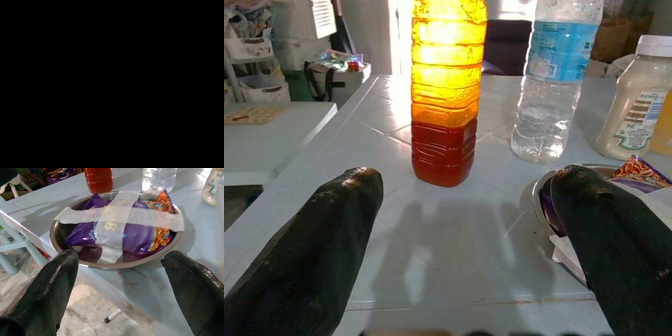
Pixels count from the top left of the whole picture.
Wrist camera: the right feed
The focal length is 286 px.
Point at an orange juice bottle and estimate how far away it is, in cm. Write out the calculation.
Position in the image: (447, 91)
Opposite edges: (411, 93), (479, 93)
Size in the image = 479 − 411 = 68 px
Actual size ≈ 6.0 cm
Distance from the camera = focal length × actual size / size in the image = 286 × 6.0 / 68 = 25.2 cm
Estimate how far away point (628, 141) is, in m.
0.327
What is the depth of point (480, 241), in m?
0.220
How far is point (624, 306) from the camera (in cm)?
6.4
